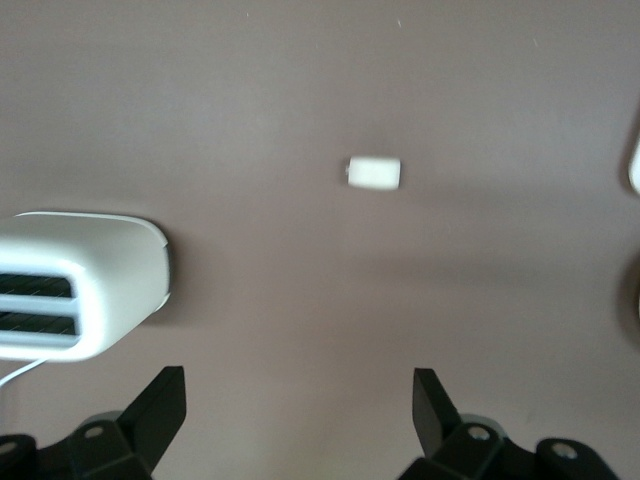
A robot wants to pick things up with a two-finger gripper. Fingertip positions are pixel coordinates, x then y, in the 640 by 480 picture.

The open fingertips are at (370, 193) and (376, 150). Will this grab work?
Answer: Yes

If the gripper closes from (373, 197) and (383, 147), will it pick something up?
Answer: Yes

